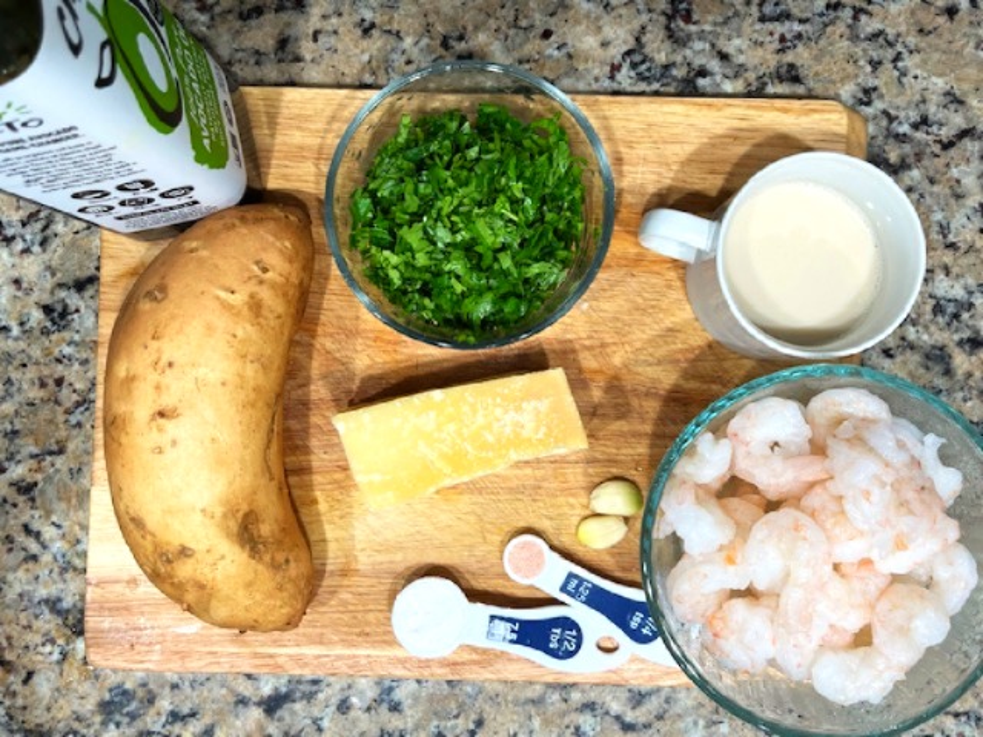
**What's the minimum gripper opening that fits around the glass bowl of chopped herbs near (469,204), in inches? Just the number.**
4.6

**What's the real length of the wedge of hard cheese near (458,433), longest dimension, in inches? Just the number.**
3.8

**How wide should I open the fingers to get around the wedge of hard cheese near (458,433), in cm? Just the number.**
3.8

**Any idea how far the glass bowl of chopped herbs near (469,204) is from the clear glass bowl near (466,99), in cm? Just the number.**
5.8

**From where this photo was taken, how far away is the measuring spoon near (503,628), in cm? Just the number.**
58.8

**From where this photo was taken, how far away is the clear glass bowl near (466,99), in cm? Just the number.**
59.5

